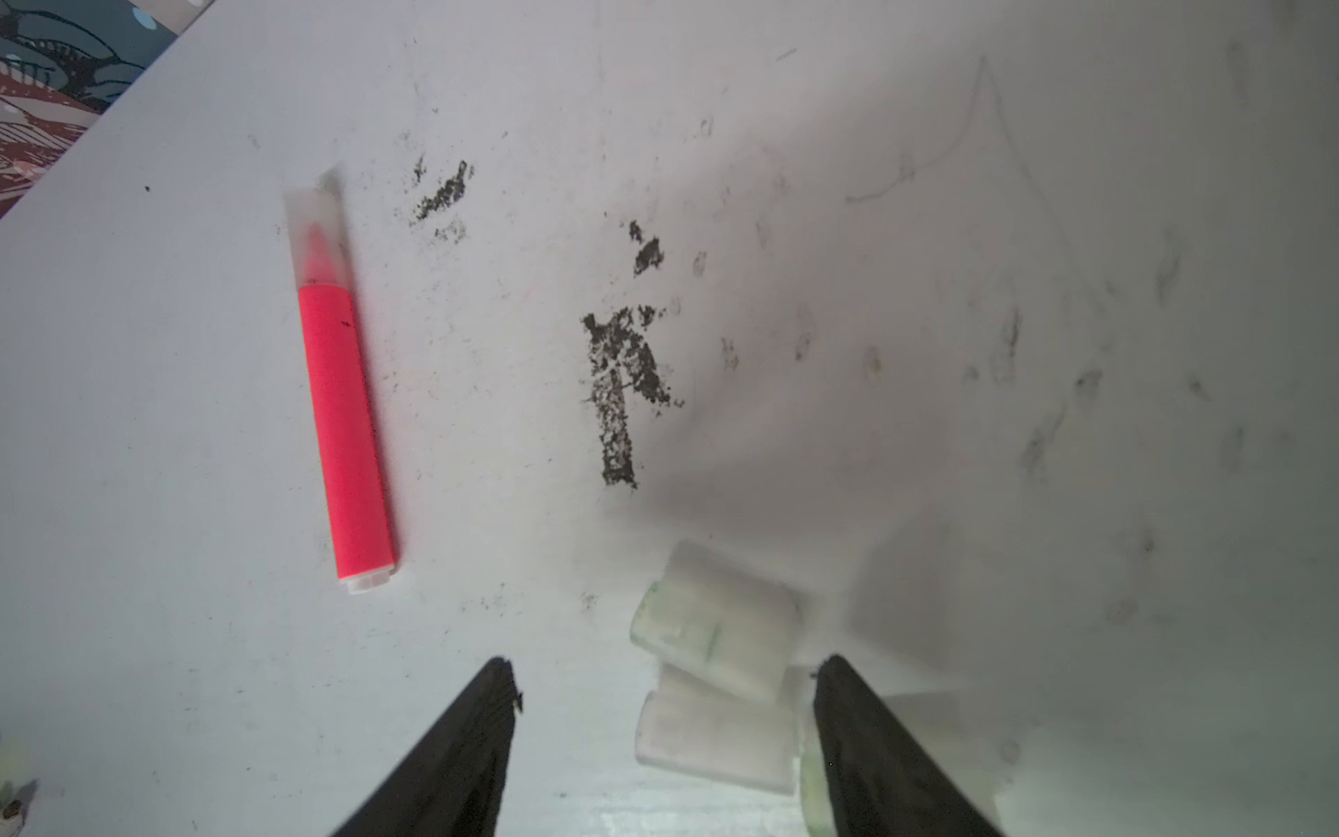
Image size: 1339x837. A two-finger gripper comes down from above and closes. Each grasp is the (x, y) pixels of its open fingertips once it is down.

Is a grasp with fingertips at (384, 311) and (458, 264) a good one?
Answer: No

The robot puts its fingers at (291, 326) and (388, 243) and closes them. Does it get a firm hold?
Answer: Yes

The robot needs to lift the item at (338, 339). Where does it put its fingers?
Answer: [[317, 482], [423, 439]]

